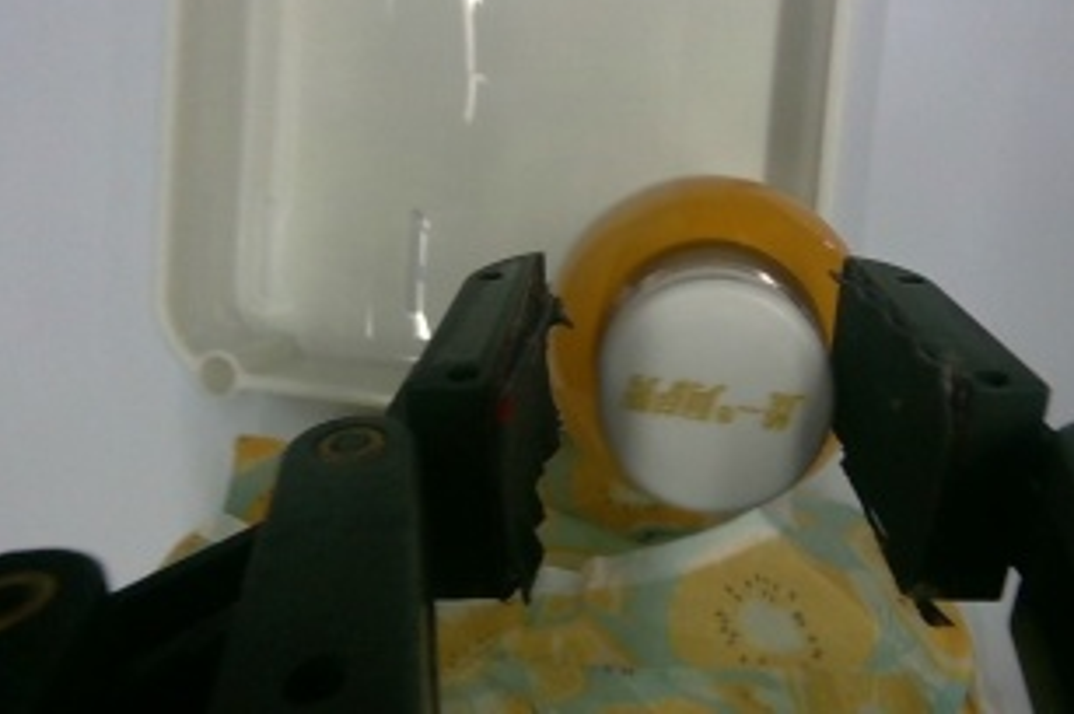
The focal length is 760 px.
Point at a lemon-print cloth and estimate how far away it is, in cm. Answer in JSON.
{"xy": [750, 617], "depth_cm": 18.3}
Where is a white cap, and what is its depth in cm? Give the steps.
Pixel: (711, 362)
Opposite edges: (715, 257), (715, 509)
Span in the image = 509 - 257 = 252 px
Real span ≈ 3.4 cm
Depth = focal length · real span / span in the image = 760 · 3.4 / 252 = 10.3 cm
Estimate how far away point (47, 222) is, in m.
0.283
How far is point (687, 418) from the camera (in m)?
0.099
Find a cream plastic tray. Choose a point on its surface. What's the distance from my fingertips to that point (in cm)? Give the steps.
Where the fingertips would meet: at (690, 308), depth ≈ 11.2 cm
Cream plastic tray: at (481, 47), depth ≈ 25.7 cm
Ahead = object depth - fingertip depth = 25.7 - 11.2 = 14.5 cm
Right of the fingertips ≈ -5.8 cm
Down from the fingertips ≈ -8.6 cm
Total distance = √(ahead² + right² + down²) = √(14.5² + (-5.8)² + (-8.6)²) = 17.8 cm
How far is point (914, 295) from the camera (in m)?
0.092
